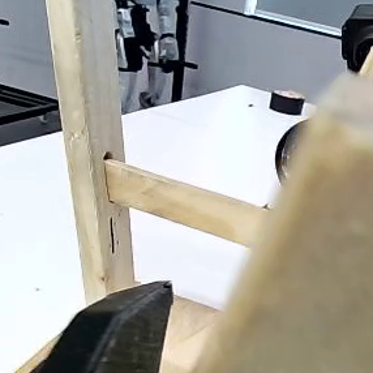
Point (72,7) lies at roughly 9.2 in from the camera.
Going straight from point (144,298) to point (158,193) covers 7.0 in.
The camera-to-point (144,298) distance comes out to 2.9 in.
